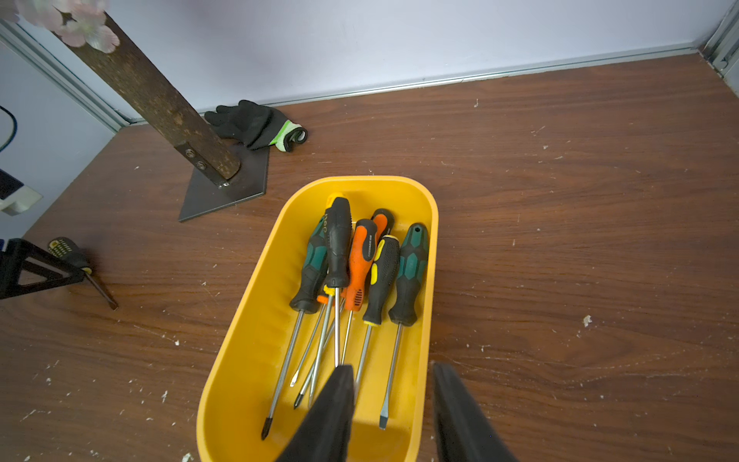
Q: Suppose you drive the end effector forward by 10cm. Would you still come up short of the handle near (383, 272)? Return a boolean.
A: True
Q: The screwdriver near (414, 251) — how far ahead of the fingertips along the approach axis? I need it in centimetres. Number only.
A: 16.6
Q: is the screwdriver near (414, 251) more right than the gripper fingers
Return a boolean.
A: True
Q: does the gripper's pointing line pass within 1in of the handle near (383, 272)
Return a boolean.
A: False
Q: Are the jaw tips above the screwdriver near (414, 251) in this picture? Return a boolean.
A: False
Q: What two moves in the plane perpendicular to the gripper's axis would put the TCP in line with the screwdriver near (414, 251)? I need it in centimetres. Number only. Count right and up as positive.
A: [3.2, -4.6]
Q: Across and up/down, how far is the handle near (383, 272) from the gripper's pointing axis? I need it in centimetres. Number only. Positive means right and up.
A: [0.1, -5.9]
